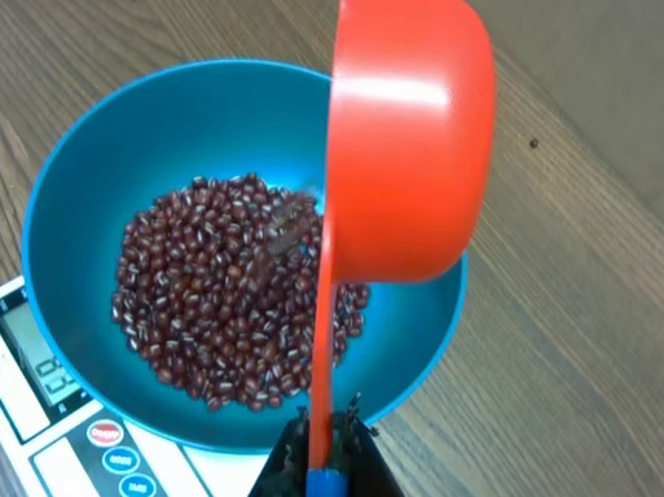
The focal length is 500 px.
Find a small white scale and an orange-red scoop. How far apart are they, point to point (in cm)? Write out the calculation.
Small white scale: pixel (121, 486), depth ≈ 22.0 cm
Orange-red scoop: pixel (413, 65), depth ≈ 8.5 cm
Offset across the image ≈ 17.1 cm
Depth offset = 22.0 - 8.5 = 13.5 cm
Total distance = √(offset across the image² + depth offset²) = √(17.1² + 13.5²) = 21.8 cm
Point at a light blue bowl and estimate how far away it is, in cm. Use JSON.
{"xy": [221, 119], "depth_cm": 24.4}
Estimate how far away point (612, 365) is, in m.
0.323
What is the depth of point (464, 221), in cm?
9.2
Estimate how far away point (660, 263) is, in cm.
36.9
